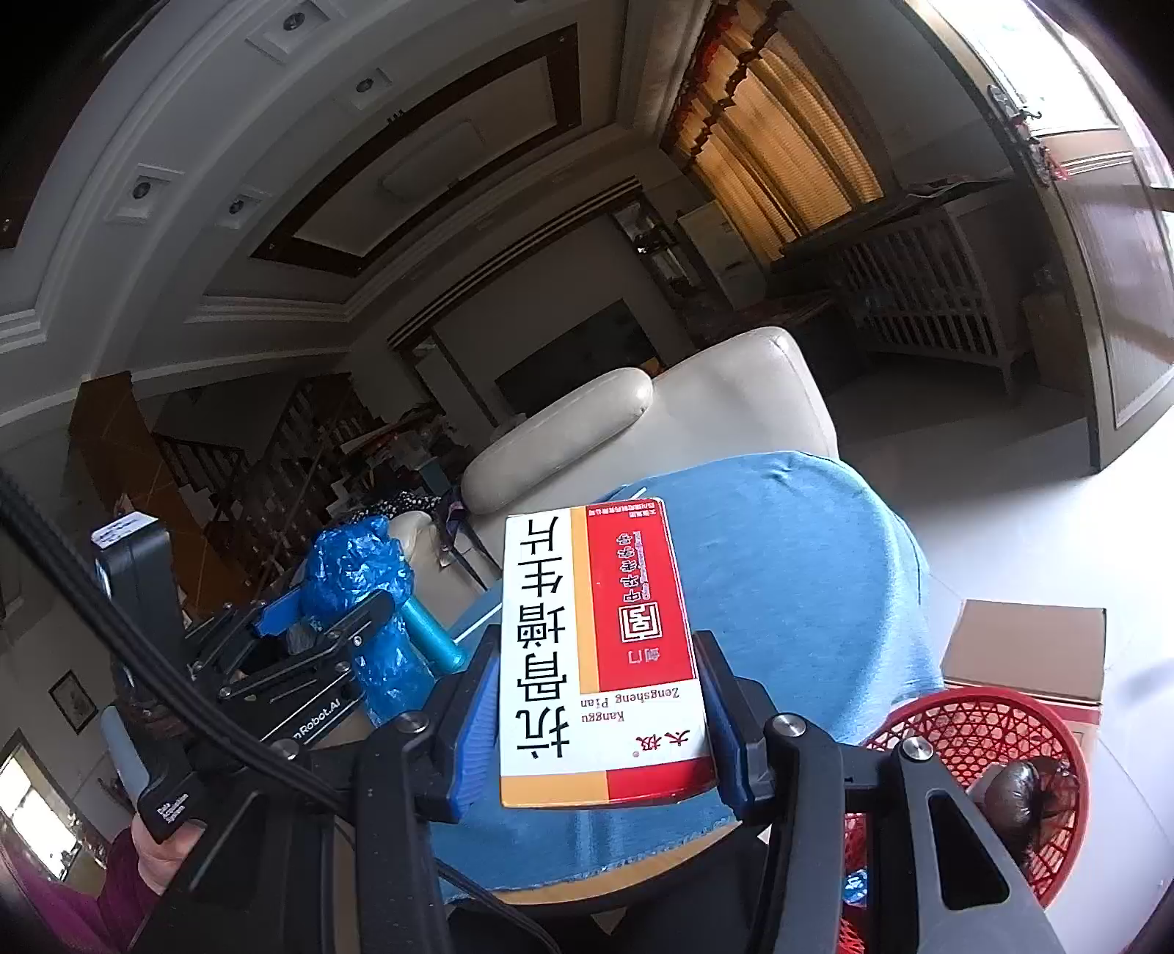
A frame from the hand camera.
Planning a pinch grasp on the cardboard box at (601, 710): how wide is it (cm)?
Approximately 4.5 centimetres.
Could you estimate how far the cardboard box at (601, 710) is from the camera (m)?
It's roughly 0.092 metres from the lens.
